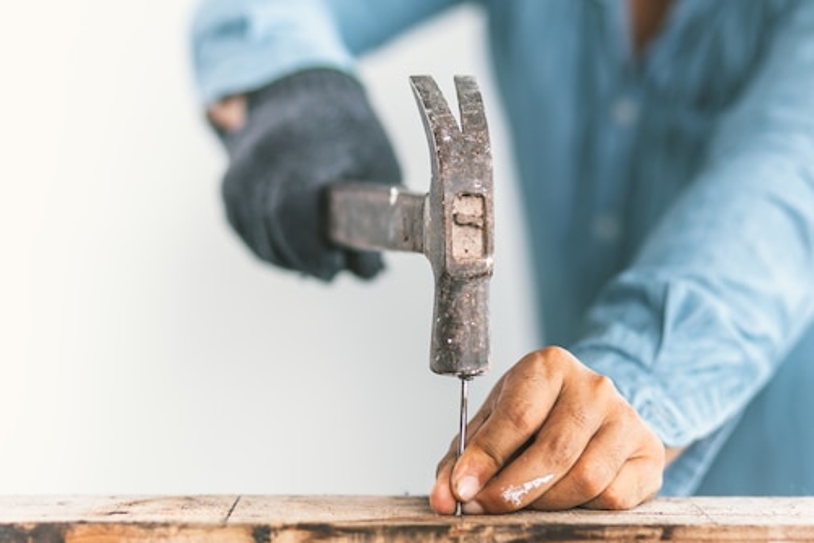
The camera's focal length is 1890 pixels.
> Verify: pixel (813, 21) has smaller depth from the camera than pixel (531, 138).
yes
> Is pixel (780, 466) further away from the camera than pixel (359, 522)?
yes
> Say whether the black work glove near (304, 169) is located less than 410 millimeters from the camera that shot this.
no
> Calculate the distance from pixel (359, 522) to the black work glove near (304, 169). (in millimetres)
Roughly 357 millimeters.
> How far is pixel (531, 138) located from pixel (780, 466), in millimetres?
approx 255 millimeters
